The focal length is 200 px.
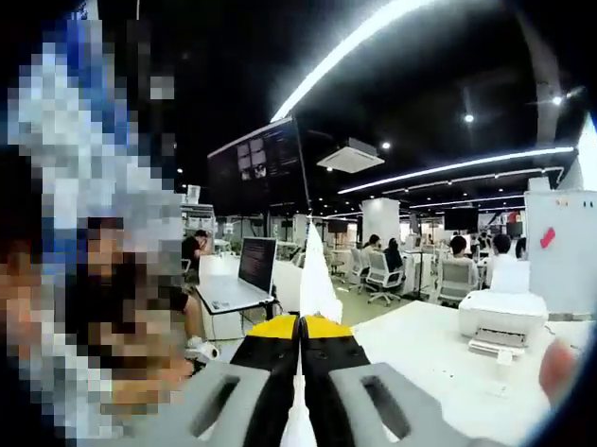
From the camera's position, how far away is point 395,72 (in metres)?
1.57

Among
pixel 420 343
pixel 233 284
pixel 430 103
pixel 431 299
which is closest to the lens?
pixel 420 343

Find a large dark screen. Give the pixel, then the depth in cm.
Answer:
(255, 167), 81.3 cm

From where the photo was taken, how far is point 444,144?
2.73 metres

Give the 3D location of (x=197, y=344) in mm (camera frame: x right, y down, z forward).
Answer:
(-246, 292, 371)

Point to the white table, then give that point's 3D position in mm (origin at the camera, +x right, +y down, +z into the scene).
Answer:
[421,356], at (412, 444, 458)

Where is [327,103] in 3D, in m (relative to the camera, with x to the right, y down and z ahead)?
(0.391, -1.615, 2.306)

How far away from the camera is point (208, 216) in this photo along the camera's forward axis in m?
4.50

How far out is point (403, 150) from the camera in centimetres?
330.4

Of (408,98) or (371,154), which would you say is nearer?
(408,98)

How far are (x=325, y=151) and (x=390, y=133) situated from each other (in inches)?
47.21

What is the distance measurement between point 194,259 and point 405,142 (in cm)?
421.0

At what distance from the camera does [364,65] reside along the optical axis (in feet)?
5.16

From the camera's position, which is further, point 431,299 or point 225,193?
point 431,299

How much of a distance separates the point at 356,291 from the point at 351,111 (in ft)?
10.84

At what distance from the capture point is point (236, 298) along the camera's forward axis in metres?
0.75

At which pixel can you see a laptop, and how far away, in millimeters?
(253,266), 894 millimeters

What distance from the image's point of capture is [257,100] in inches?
89.29

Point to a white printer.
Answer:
(501, 318)

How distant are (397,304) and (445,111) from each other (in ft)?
10.22

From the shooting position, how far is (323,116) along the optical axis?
2612mm
